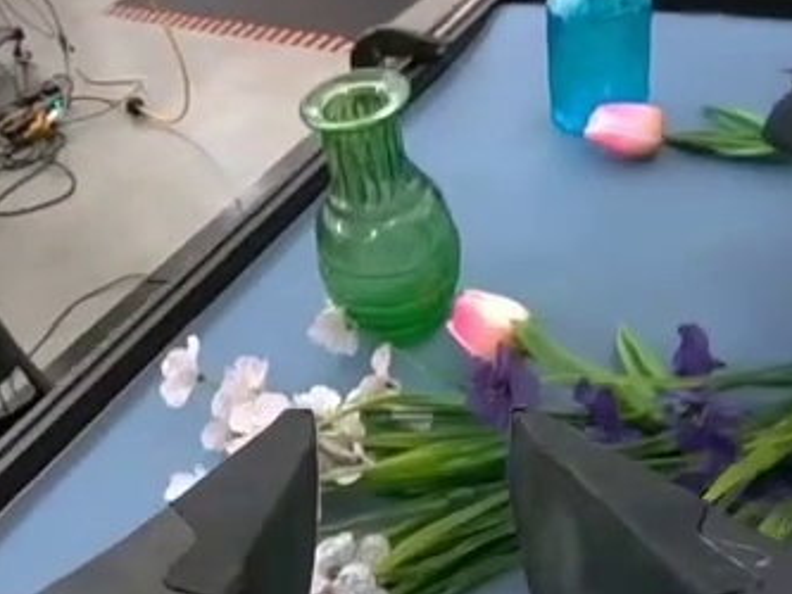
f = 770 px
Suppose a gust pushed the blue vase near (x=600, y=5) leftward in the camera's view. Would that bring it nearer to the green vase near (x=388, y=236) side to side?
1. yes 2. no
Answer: 1
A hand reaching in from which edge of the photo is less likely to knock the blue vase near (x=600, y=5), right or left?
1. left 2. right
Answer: 1
